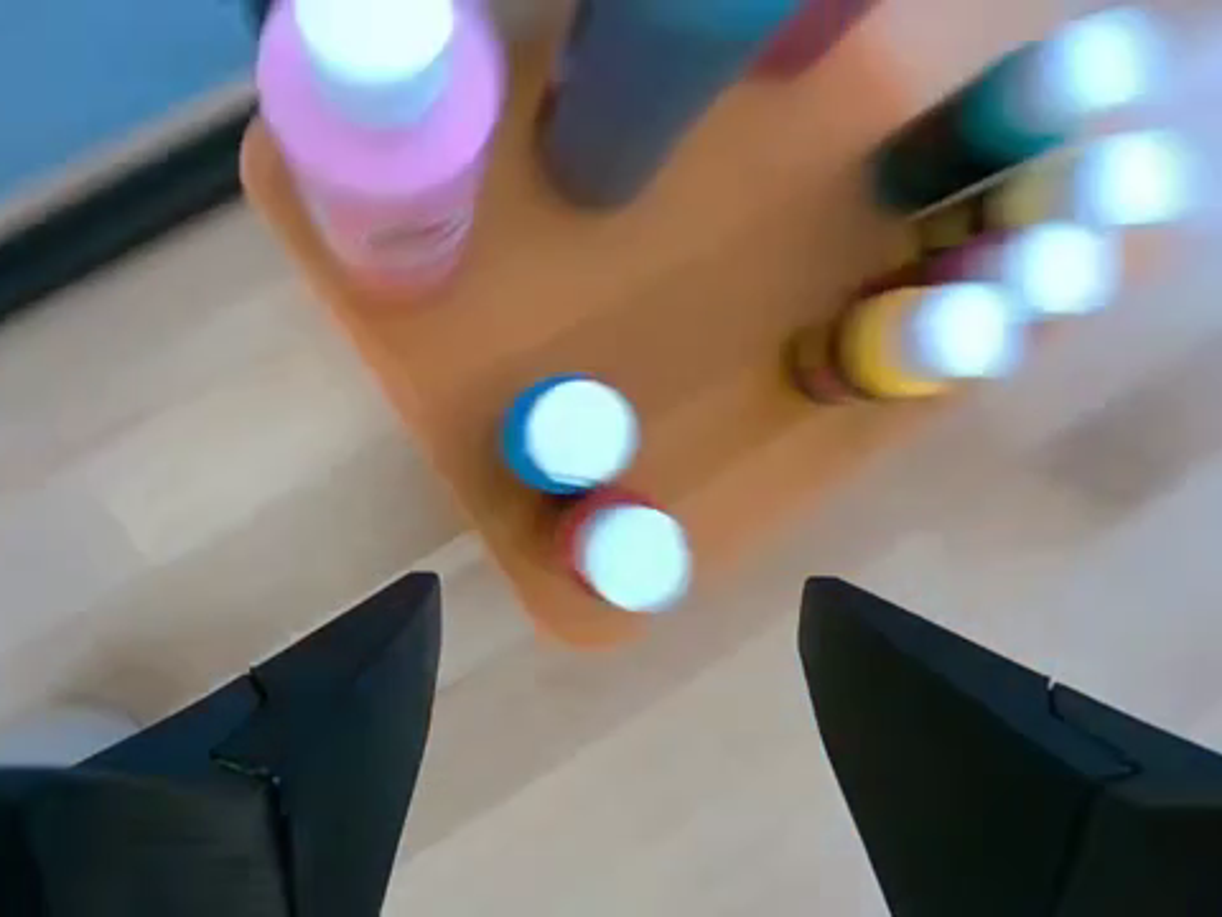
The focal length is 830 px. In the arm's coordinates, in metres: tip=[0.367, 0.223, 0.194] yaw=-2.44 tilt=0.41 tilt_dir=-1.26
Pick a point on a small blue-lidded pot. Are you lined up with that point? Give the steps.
Small blue-lidded pot: pixel (571, 434)
Spot straight below the gripper: (485, 533)
Offset right in the picture ≈ 0.013 m
Offset up in the picture ≈ 0.029 m
Picture right, in the arm's axes = (cos(yaw), sin(yaw)) = (cos(-2.44), sin(-2.44)) = (-0.764, -0.645)
Picture up, in the arm's axes = (-sin(yaw), cos(yaw)) = (0.645, -0.764)
Move = offset right · picture right + offset up · picture up = 0.013 · (-0.764, -0.645) + 0.029 · (0.645, -0.764) = (0.009, -0.031) m
Goal = tip + move = (0.367, 0.223) + (0.009, -0.031) = (0.376, 0.192) m
Length of the move = √(0.009² + (-0.031)²) = 0.032 m
Lined up (within 0.02 m)? 0.032 ≥ 0.02, so no
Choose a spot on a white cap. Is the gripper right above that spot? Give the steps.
White cap: pixel (408, 64)
Spot straight below the gripper: (485, 533)
Offset right in the picture ≈ -0.027 m
Offset up in the picture ≈ 0.090 m
Picture right, in the arm's axes = (cos(yaw), sin(yaw)) = (cos(-2.44), sin(-2.44)) = (-0.764, -0.645)
Picture up, in the arm's axes = (-sin(yaw), cos(yaw)) = (0.645, -0.764)
Move = offset right · picture right + offset up · picture up = -0.027 · (-0.764, -0.645) + 0.090 · (0.645, -0.764) = (0.079, -0.051) m
Goal = tip + move = (0.367, 0.223) + (0.079, -0.051) = (0.446, 0.172) m
Length of the move = √(0.079² + (-0.051)²) = 0.094 m
Lined up (within 0.02 m)? 0.094 ≥ 0.02, so no
